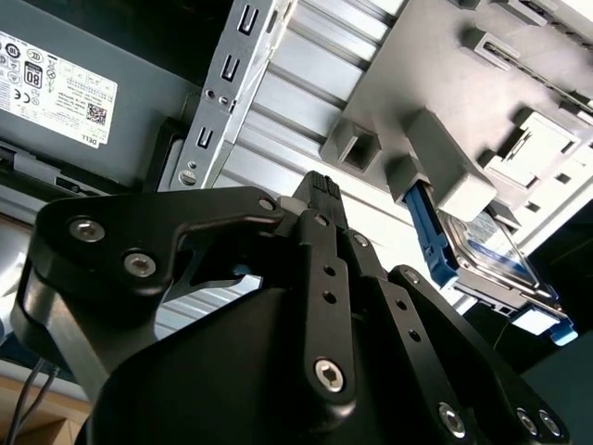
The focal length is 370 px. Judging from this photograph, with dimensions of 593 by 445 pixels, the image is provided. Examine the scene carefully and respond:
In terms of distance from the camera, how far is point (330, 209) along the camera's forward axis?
0.467 ft

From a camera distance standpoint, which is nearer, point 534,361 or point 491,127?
point 491,127

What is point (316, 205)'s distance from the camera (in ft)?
0.463

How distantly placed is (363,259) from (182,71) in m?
0.143

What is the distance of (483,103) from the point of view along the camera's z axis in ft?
1.090

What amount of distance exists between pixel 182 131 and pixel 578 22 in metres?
0.305

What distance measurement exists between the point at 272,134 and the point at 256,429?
1.088ft

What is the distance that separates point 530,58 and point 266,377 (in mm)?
358

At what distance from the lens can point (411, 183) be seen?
1.106 feet

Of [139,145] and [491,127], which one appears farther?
[491,127]

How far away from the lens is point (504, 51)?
0.936ft

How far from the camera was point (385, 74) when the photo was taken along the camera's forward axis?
325 mm

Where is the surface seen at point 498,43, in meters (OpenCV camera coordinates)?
(0.158, -0.138, 0.282)

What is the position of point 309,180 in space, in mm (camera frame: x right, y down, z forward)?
(6, -17, 158)

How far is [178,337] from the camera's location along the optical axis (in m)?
0.067

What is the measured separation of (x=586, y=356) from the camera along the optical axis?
1.540m

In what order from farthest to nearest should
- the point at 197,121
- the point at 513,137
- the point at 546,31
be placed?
the point at 513,137, the point at 546,31, the point at 197,121
